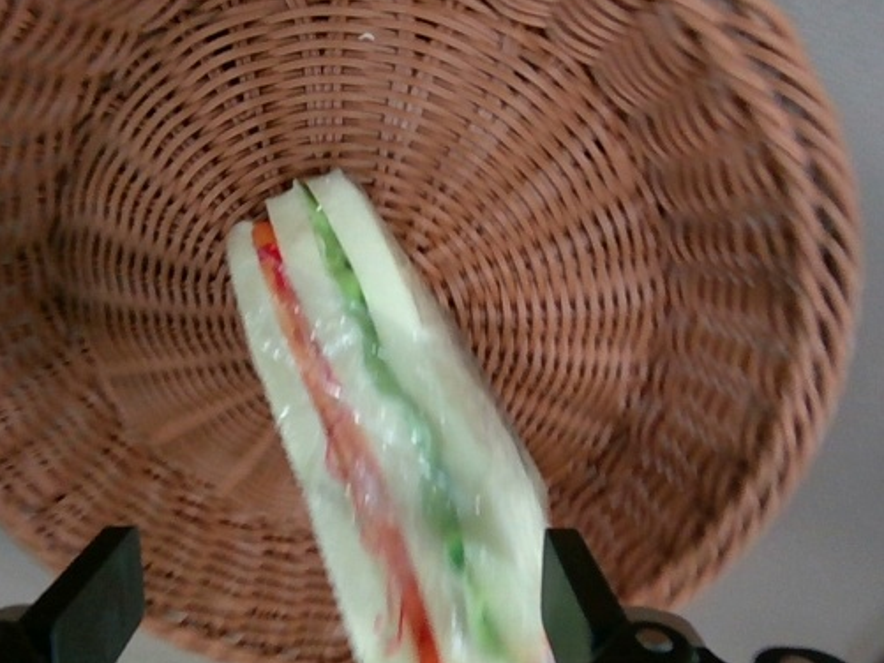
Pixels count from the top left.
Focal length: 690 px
Question: How far ahead of the fingertips, along the approach axis, is the sandwich seen at column 415, row 473?
Answer: 20 millimetres

Question: left/right distance from the fingertips to the sandwich seen at column 415, row 473
Answer: right 17 millimetres

Question: What vertical jog, in the end effector's frame, puts the fingertips in line with the sandwich seen at column 415, row 473?
Answer: up 8 millimetres

